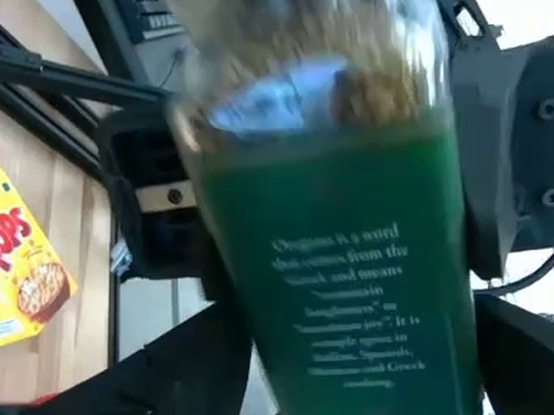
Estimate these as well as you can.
To land the fingertips on the green label @ x=336, y=218, translate the gripper 0.7 cm left, 3.1 cm up and 2.6 cm back.
